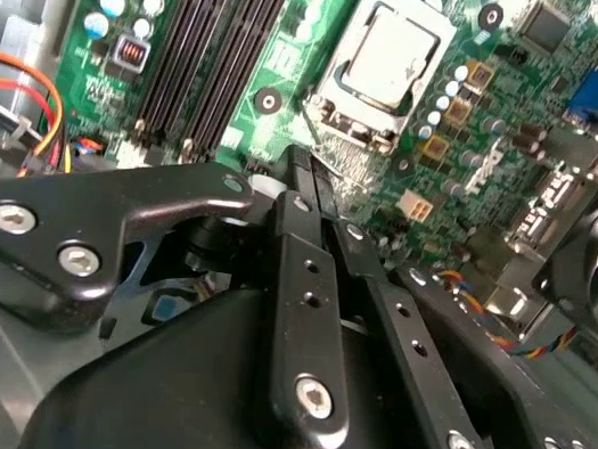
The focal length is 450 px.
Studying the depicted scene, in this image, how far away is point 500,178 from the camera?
0.776ft

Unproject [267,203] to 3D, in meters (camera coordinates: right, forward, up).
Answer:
(-0.009, 0.124, 0.006)

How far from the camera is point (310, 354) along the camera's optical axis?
71 mm

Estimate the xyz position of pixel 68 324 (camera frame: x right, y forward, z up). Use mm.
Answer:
(-35, 67, -15)

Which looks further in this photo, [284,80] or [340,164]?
[340,164]

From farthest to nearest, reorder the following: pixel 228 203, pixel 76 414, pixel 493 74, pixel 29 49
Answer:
1. pixel 493 74
2. pixel 29 49
3. pixel 228 203
4. pixel 76 414

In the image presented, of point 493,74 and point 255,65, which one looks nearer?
point 255,65

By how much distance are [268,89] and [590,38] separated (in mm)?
155

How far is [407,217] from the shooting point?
0.744ft

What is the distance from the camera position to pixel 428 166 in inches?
8.72

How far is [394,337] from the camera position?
0.09 meters

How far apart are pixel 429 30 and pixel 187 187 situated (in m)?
0.14

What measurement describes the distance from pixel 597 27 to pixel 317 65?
0.14 m

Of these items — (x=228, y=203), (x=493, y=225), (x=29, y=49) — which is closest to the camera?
(x=228, y=203)

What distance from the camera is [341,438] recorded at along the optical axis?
0.06 metres

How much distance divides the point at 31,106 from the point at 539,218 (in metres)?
0.25

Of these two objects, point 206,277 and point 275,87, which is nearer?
point 206,277

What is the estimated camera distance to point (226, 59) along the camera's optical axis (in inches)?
6.65

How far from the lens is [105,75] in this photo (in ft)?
0.54

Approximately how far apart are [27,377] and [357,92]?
0.16 metres

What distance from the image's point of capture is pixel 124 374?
60mm

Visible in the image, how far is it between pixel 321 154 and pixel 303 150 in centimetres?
4.6

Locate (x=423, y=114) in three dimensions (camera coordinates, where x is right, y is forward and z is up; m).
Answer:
(0.056, 0.205, 0.050)
